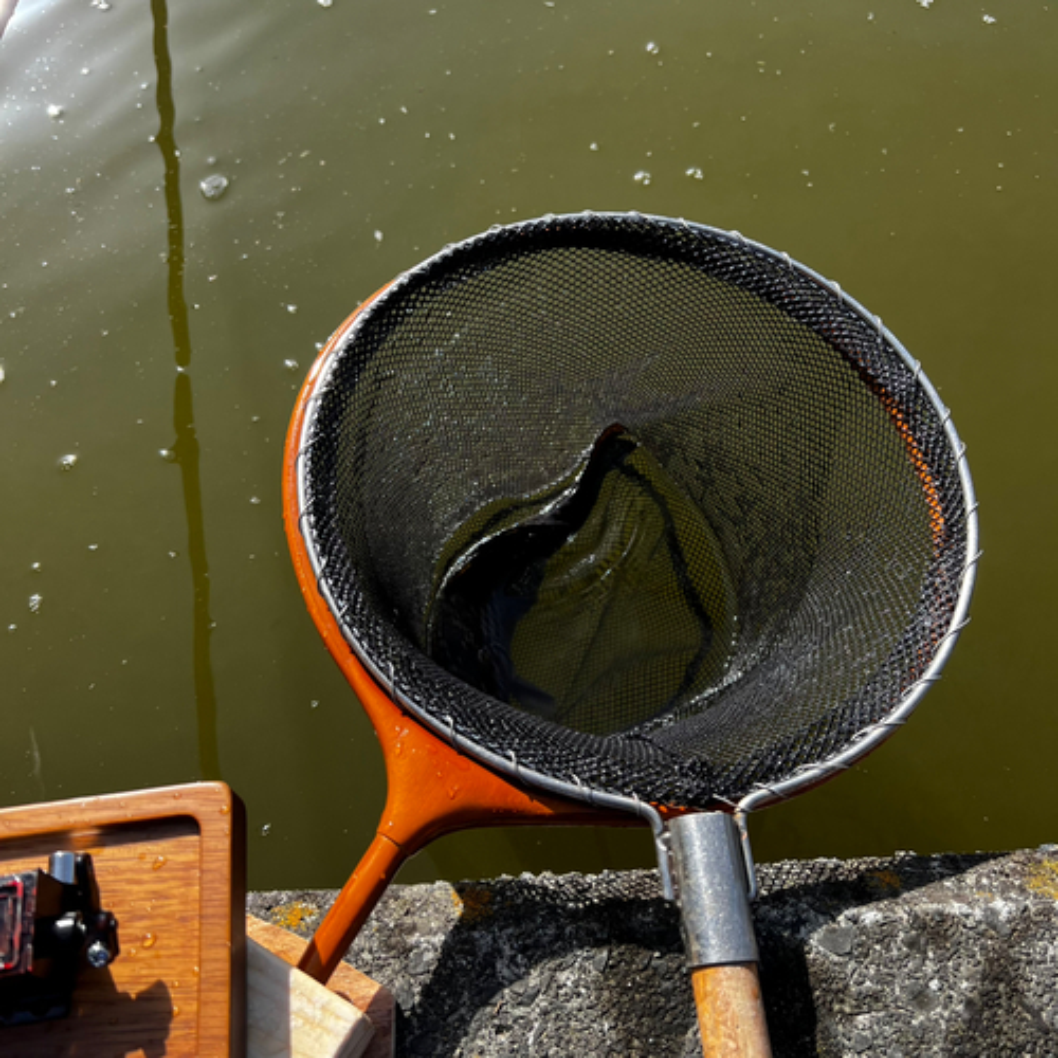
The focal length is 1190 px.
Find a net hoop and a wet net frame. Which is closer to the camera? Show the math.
Net hoop: at (587, 790), depth ~ 44.6 cm
Wet net frame: at (640, 754), depth ~ 49.9 cm
Compare the depths: 44.6 < 49.9
Closer: net hoop
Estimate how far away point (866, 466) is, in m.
0.578
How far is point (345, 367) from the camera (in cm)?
52.1
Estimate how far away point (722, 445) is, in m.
0.651
